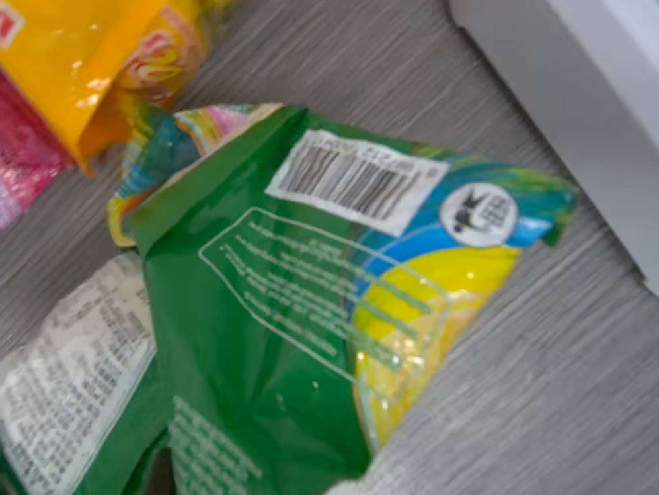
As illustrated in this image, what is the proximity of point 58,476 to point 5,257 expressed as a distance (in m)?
0.109

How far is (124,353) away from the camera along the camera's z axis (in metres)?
0.099

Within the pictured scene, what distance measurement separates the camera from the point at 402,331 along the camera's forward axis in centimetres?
7.1

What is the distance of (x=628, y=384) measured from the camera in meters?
0.173

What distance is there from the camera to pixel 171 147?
112mm

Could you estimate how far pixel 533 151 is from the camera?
17.2cm

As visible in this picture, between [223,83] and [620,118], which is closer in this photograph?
[620,118]

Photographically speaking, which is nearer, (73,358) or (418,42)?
(73,358)

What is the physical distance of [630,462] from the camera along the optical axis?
0.568ft

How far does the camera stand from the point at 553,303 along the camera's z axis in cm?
17.2

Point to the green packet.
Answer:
(279, 292)

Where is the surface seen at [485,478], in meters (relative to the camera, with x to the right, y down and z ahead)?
(0.052, 0.076, 0.171)

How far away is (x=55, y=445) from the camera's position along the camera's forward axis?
0.313 feet

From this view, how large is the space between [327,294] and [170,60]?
0.090 metres

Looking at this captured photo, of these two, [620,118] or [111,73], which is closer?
[111,73]

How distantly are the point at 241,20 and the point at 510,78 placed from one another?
0.096 metres

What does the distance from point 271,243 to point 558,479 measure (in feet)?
0.478

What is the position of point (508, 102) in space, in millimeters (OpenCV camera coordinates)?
(60, -48, 171)
